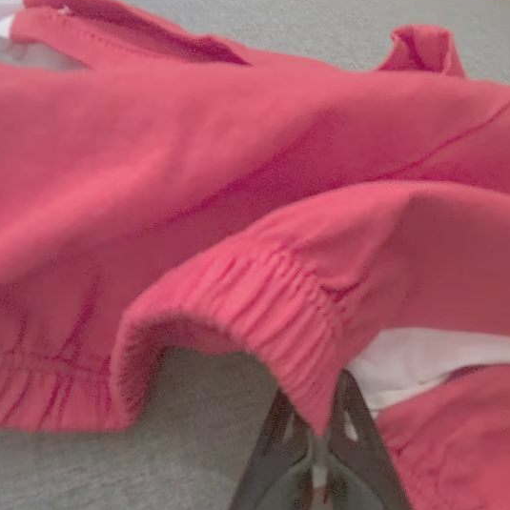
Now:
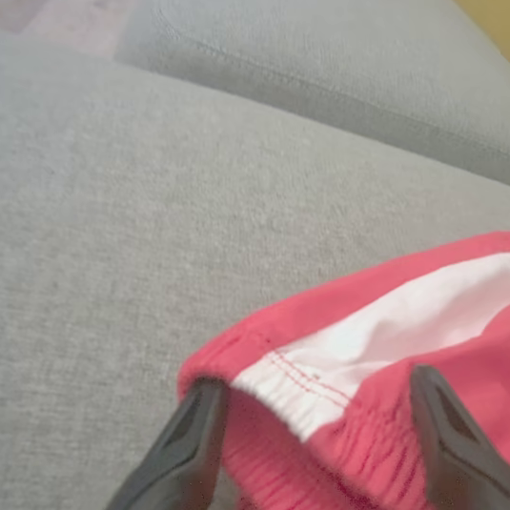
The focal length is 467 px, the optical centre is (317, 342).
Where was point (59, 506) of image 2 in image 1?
out of view
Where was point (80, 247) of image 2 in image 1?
out of view
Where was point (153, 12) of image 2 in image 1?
out of view
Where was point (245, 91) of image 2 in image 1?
out of view
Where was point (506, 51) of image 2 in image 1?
out of view
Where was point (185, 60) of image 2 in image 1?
out of view
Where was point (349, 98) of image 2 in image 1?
out of view
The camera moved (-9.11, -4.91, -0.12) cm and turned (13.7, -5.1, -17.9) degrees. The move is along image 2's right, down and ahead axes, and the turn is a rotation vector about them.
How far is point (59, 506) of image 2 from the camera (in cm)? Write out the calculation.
Same point in image 1: out of view, so can't triangulate
Depth by eye ≈ 10.5 cm
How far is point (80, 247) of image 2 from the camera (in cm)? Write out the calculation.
Same point in image 1: out of view, so can't triangulate
Depth by eye ≈ 15.2 cm
